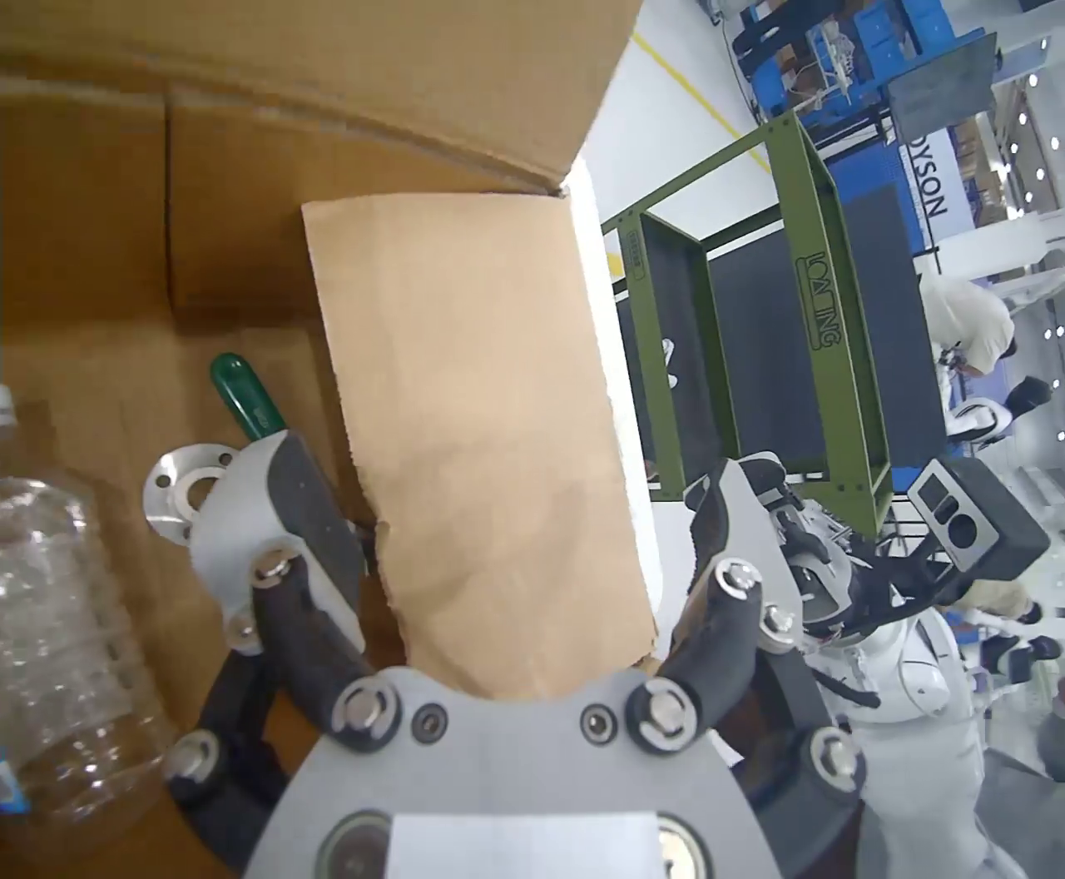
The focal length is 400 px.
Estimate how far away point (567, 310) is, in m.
0.186
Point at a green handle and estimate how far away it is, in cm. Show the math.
Pixel: (245, 405)
Edge pixels: (227, 407), (263, 385)
Size in the image = sqrt((263 - 227)**2 + (407 - 385)**2) = 42 px
Actual size ~ 2.2 cm
Depth = focal length * actual size / size in the image = 400 * 2.2 / 42 = 21.0 cm
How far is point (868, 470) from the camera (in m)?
0.612
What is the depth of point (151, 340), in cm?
20.4
